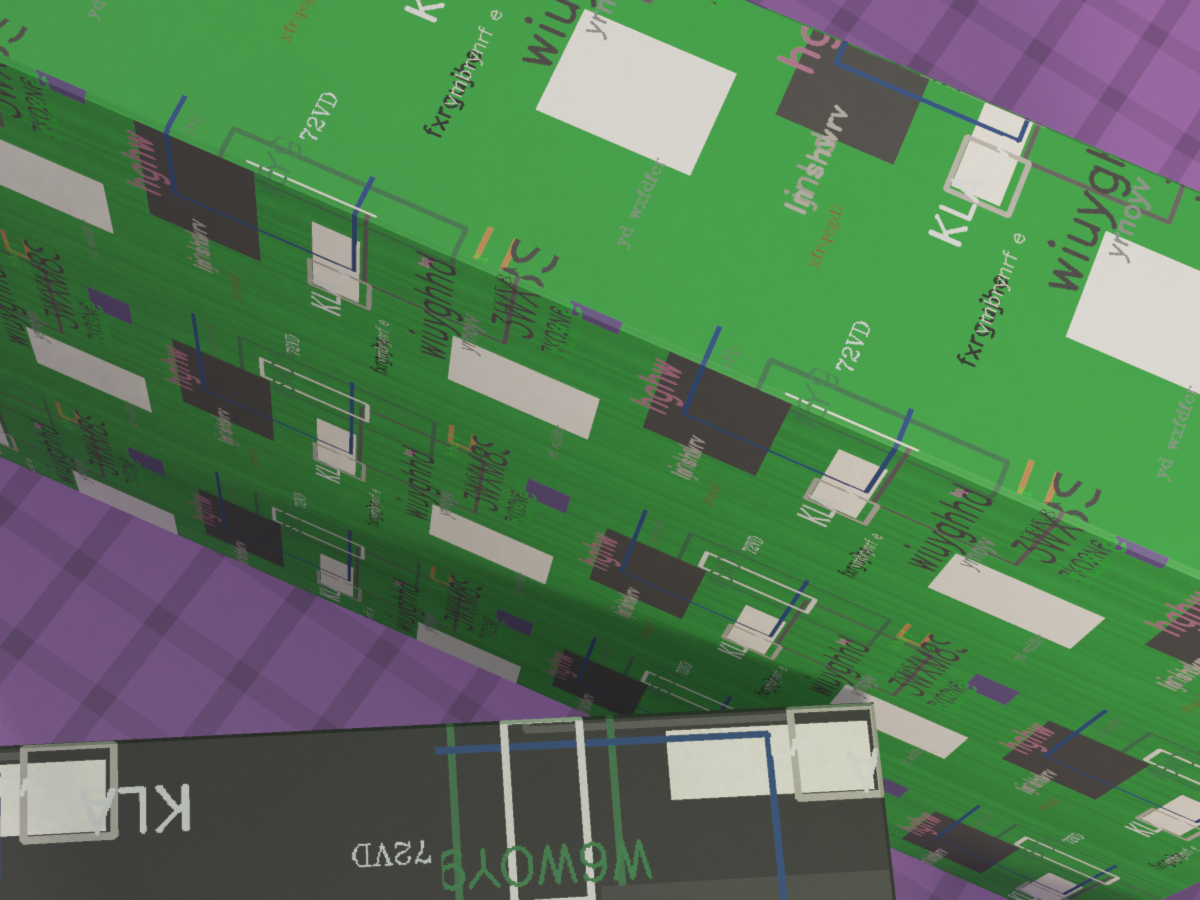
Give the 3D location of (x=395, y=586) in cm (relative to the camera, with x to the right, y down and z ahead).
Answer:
(-4.0, 2.7, 46.5)

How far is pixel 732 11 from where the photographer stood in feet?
1.076

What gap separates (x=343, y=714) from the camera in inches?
19.24

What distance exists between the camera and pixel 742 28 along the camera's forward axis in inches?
12.89

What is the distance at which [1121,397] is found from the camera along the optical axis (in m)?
0.315

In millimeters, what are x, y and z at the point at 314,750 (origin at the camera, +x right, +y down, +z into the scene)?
(-47, 49, 390)

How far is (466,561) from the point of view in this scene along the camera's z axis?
43.1 centimetres

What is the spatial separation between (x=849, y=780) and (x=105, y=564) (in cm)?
17.6

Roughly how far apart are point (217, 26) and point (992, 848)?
0.232 metres

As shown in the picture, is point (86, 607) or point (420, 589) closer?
point (420, 589)

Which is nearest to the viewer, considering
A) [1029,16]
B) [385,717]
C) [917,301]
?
[917,301]

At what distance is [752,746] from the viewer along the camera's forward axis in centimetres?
39.8

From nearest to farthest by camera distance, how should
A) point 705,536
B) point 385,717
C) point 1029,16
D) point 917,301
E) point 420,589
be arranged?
point 917,301 < point 705,536 < point 420,589 < point 385,717 < point 1029,16

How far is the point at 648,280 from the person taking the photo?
0.313 meters

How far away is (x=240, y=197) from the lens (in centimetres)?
32.3

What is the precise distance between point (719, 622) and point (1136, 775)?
7.3cm

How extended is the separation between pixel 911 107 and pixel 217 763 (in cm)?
15.7

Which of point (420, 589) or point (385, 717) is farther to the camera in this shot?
point (385, 717)

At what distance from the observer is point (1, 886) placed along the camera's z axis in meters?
0.378

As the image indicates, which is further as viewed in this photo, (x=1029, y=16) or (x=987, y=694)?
(x=1029, y=16)

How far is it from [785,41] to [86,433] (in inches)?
7.35

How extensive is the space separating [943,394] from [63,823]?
0.536 ft

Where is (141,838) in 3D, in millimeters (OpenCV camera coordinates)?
(-74, 63, 383)
